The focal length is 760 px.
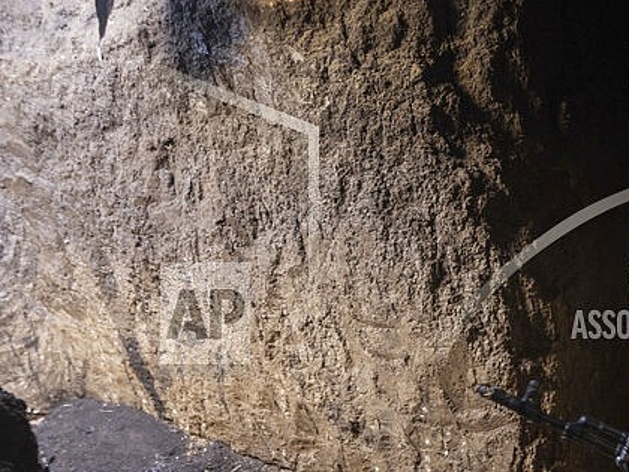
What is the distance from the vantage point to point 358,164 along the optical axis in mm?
2150

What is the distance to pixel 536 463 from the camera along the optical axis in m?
2.09

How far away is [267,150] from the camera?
2.34 metres

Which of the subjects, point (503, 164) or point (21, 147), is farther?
point (21, 147)

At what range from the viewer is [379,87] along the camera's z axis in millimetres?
2069

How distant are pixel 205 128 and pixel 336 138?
0.48 m

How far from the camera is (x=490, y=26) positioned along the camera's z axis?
196cm

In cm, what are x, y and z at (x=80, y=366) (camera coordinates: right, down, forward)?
(-88, 51, 318)

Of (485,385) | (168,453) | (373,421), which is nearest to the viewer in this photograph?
(485,385)

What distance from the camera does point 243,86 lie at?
233cm

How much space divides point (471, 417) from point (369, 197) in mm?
699

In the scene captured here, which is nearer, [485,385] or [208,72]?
[485,385]

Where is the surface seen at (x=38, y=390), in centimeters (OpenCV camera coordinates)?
(-106, 62, 329)

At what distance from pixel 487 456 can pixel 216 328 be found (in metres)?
1.02

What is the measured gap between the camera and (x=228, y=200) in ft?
8.11

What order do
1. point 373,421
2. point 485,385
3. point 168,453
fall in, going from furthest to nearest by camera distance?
point 168,453, point 373,421, point 485,385

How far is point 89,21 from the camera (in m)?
2.72

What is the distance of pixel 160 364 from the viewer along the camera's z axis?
2873 millimetres

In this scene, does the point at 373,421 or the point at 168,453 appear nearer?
the point at 373,421

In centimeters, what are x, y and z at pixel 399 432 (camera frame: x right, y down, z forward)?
(26, 60, 230)

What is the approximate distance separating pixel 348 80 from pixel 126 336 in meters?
1.37

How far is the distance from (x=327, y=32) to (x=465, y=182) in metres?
0.54

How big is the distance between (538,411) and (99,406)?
1.94 m
